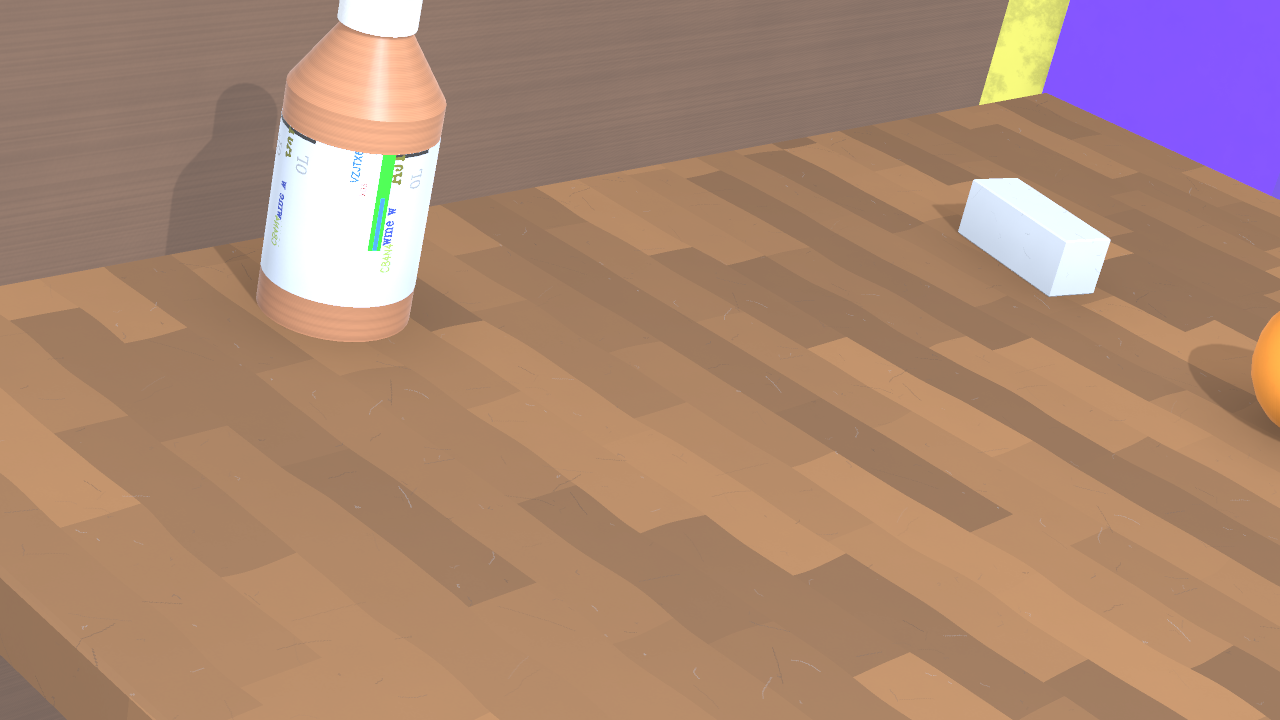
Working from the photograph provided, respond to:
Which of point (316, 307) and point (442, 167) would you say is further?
point (442, 167)

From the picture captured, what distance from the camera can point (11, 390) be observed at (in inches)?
29.40

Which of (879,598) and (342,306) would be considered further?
(342,306)

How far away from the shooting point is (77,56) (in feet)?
2.802

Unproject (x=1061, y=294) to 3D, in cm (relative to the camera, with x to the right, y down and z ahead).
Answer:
(19.8, -3.1, 102.0)

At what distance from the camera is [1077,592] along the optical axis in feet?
2.536

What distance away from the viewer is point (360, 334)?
0.831m

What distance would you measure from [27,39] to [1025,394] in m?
0.429

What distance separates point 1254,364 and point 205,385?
44.3 centimetres

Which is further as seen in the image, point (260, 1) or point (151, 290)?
point (260, 1)

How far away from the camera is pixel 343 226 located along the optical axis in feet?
2.649

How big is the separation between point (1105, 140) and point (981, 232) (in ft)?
0.758

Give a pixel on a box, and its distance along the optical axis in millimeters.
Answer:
[1034,236], 1022 millimeters

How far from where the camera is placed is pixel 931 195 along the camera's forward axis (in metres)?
1.108

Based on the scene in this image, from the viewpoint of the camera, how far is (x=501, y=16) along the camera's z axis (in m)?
1.016

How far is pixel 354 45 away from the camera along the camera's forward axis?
793mm

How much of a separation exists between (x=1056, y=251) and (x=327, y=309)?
36.6cm

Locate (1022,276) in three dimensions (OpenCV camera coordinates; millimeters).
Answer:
(182, -40, 1031)
